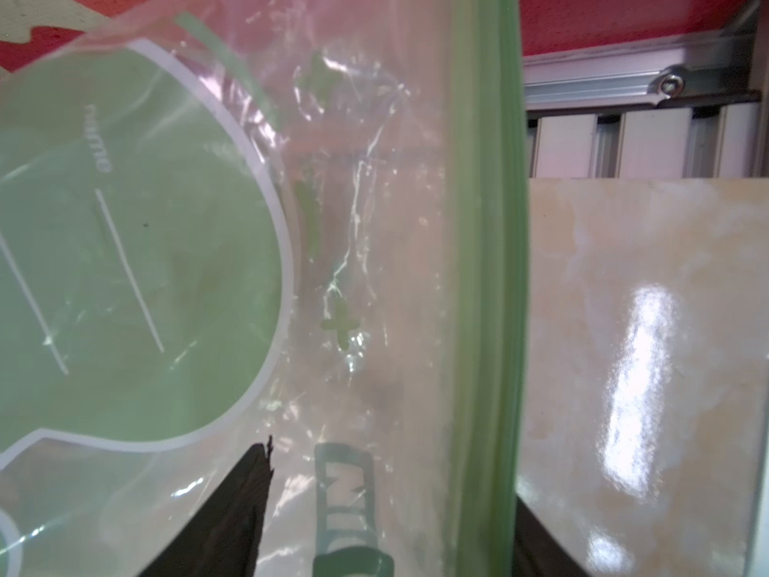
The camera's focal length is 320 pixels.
whats the distance to the green zip strip at (486, 537) from the gripper fingers
Something like 0.036 meters.
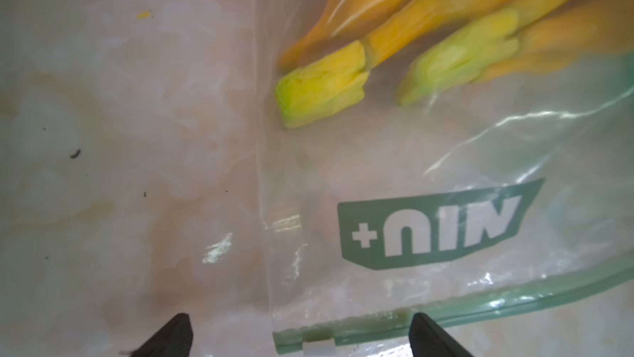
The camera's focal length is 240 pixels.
whats the distance to the small white plastic slider from the gripper fingers
Something like 0.034 meters.
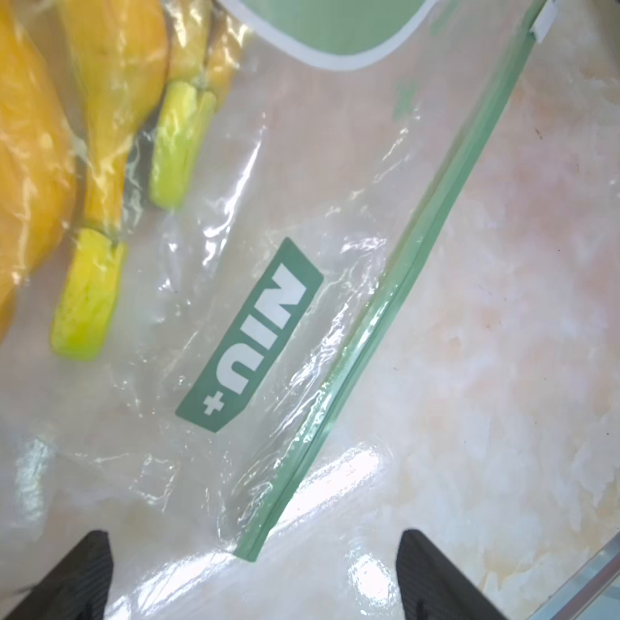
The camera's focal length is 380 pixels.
whats the distance to the green zip strip from the gripper fingers
Something like 0.079 meters.
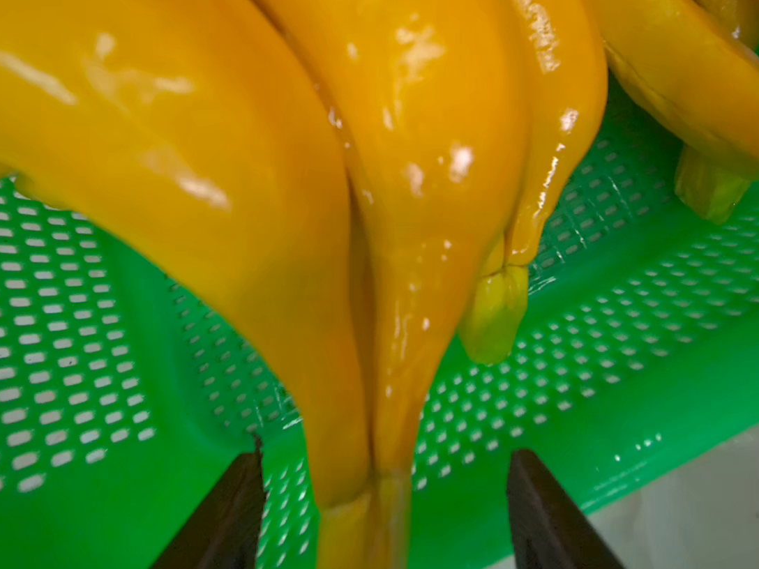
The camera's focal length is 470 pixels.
whats the distance to the banana basket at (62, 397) from the gripper fingers
Something like 0.147 meters.
